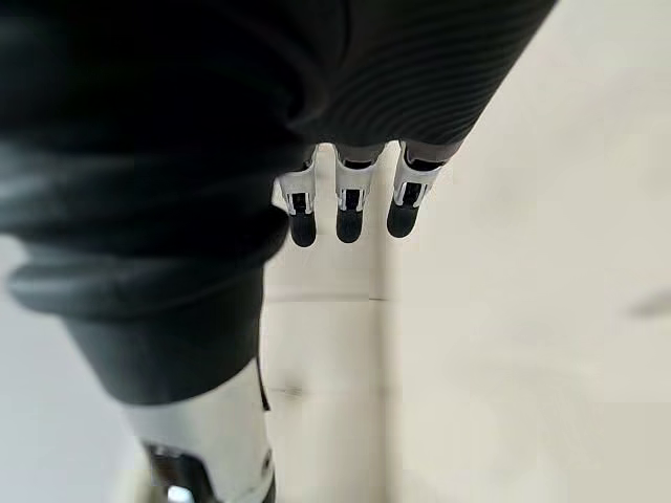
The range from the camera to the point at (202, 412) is 78 mm.
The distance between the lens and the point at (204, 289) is 61 mm.
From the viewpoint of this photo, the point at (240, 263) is 63 mm away.
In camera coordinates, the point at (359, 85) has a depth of 63 mm.
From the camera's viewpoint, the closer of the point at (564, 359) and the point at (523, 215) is the point at (564, 359).
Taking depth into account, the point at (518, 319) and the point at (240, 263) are 346 mm apart.
